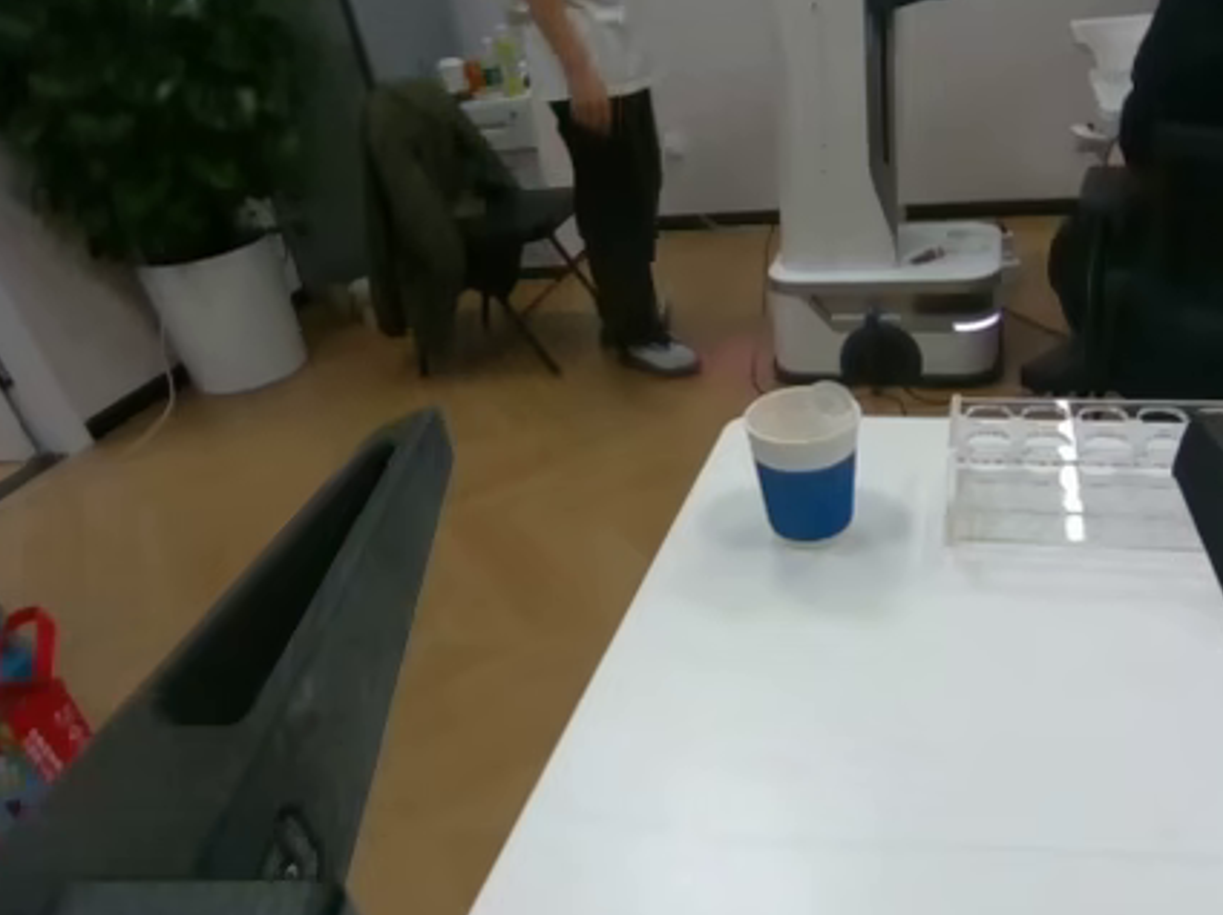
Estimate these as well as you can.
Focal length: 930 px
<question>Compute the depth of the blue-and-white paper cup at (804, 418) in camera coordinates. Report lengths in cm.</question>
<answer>64.0cm</answer>
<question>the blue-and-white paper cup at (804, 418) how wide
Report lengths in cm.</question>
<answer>6.3cm</answer>
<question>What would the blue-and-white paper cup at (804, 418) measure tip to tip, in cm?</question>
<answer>10.5cm</answer>
